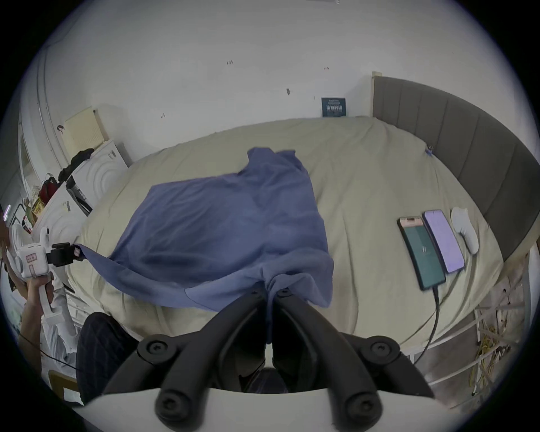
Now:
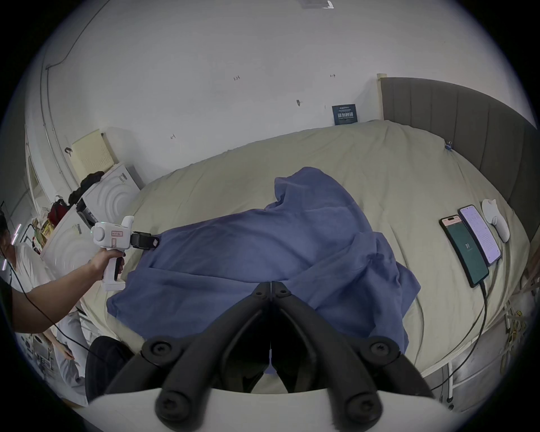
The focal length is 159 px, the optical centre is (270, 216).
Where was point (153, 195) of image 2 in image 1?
[140, 173]
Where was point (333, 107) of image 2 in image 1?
[323, 99]
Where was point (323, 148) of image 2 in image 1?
[301, 139]
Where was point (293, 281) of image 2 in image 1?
[244, 255]
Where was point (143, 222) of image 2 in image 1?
[129, 199]
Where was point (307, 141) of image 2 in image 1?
[288, 131]
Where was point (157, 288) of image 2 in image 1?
[137, 258]
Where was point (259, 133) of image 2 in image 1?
[246, 118]
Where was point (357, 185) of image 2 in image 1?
[322, 177]
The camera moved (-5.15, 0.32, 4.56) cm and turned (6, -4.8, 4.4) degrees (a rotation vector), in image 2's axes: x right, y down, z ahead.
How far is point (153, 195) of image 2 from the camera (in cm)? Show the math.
Same point in image 1: (140, 173)
Lens distortion: too large to triangulate
Estimated depth ≈ 81.3 cm
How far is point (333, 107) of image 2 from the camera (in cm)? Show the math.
Same point in image 1: (323, 99)
Lens distortion: too large to triangulate
Estimated depth ≈ 85.8 cm
